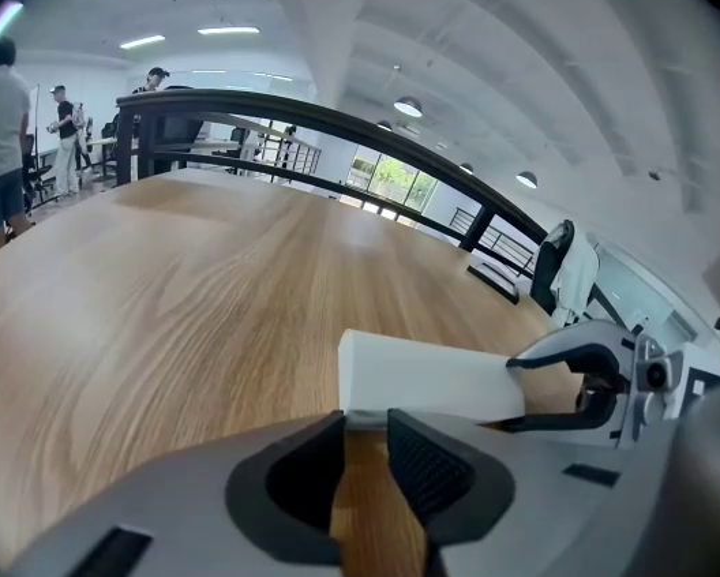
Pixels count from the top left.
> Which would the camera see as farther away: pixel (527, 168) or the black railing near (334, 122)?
pixel (527, 168)
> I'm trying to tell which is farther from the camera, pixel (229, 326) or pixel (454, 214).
pixel (454, 214)
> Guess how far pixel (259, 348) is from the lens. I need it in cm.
13.1 cm
